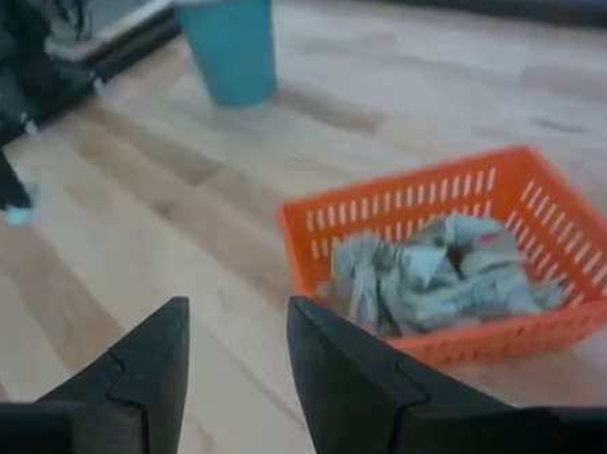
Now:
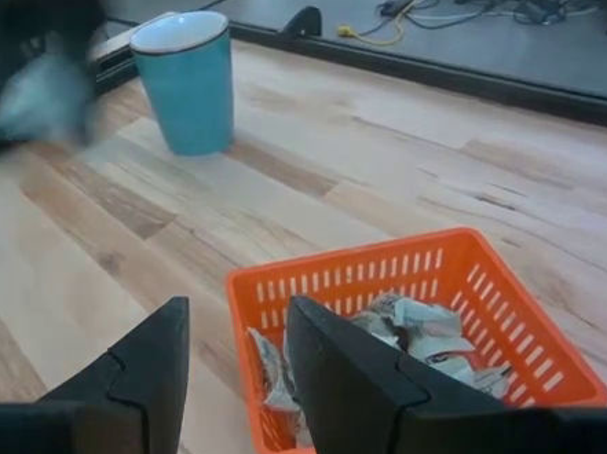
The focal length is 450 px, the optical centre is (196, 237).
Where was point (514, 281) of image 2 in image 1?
[572, 193]
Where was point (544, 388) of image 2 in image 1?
[603, 293]
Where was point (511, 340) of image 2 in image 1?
[568, 251]
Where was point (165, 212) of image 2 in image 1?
[214, 161]
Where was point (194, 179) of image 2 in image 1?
[240, 128]
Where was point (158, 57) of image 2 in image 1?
[200, 8]
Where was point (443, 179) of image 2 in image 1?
[498, 107]
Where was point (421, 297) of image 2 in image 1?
[474, 217]
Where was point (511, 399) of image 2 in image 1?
[568, 309]
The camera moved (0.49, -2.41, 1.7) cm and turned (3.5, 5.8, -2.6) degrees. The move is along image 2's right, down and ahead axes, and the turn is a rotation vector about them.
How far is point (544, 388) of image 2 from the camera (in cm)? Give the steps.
Match in image 1: (603, 293)
Lens distortion: small
Without the rotation = (603, 293) rotated by (-3.5, -5.8, 2.6) degrees = (527, 332)
Parallax in y = 332 - 388 = -56 px
Pixels from centre = 332 - 237 = 95 px
Depth = (focal length * move down - pixels from centre * move ahead) / parallax = (450 * (-2.41) - 95 * 1.7) / (-56) = (-1084.5 - 161.5) / (-56) = -1246 / (-56) = 22.2 cm
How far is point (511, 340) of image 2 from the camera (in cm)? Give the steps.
Match in image 1: (568, 251)
Lens distortion: small
Without the rotation = (568, 251) rotated by (-3.5, -5.8, 2.6) degrees = (497, 291)
Parallax in y = 291 - 340 = -49 px
Pixels from centre = 291 - 237 = 54 px
Depth = (focal length * move down - pixels from centre * move ahead) / parallax = (450 * (-2.41) - 54 * 1.7) / (-49) = (-1084.5 - 91.8) / (-49) = -1176.3 / (-49) = 24.0 cm
